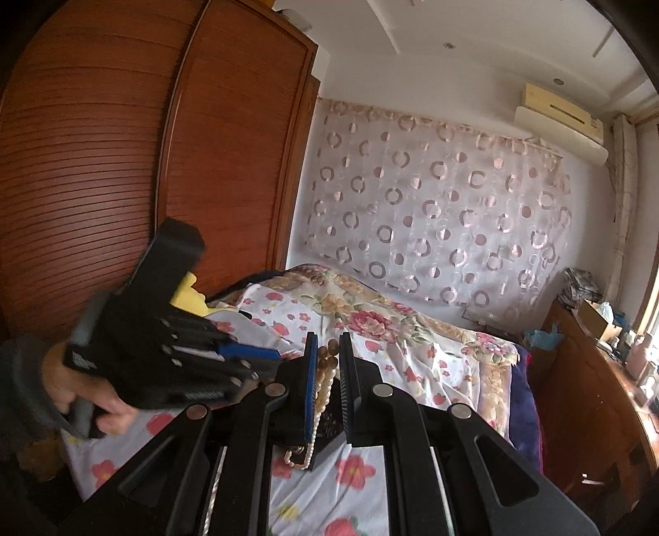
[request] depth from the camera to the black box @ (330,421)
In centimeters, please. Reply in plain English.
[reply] That's 32.8 cm.
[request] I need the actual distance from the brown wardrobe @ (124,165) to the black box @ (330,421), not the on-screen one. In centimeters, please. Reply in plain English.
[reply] Roughly 91.9 cm.
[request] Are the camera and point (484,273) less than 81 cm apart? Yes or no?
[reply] no
